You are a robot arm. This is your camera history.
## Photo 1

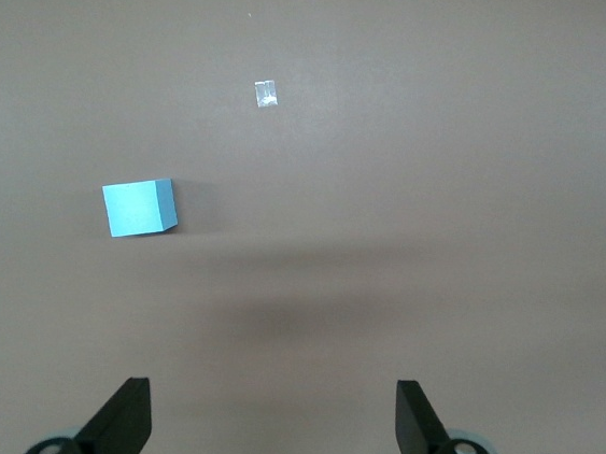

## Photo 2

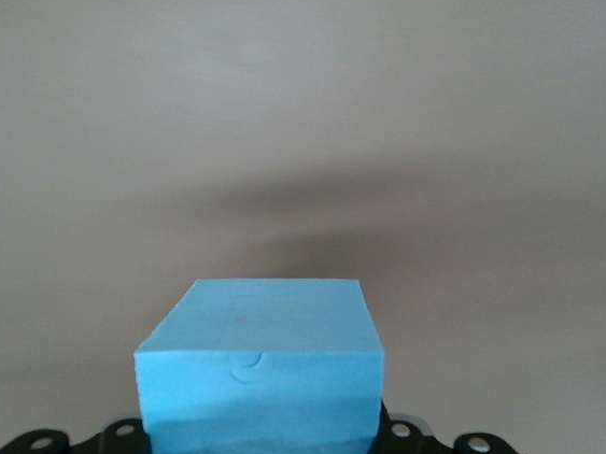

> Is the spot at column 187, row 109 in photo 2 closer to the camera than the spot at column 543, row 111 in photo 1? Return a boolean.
True
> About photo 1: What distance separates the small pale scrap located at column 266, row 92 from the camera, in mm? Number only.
508
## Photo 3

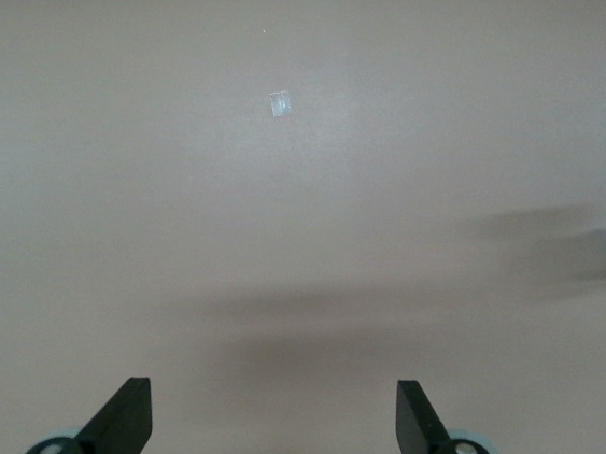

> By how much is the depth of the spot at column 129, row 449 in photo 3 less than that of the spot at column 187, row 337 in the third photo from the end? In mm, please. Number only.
433
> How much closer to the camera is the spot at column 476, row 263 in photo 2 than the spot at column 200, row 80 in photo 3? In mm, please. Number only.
189
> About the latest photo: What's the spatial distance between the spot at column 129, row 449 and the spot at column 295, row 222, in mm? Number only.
430
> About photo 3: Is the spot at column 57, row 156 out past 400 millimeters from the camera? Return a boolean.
True
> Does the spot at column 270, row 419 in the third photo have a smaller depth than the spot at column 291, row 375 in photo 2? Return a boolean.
False
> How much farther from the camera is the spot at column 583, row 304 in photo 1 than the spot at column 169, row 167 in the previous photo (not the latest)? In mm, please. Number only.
249
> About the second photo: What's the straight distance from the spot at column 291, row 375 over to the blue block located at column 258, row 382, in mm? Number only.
9
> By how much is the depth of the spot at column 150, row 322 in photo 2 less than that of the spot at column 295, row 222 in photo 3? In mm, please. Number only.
213
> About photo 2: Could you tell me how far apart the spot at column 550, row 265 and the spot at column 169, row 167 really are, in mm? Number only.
319
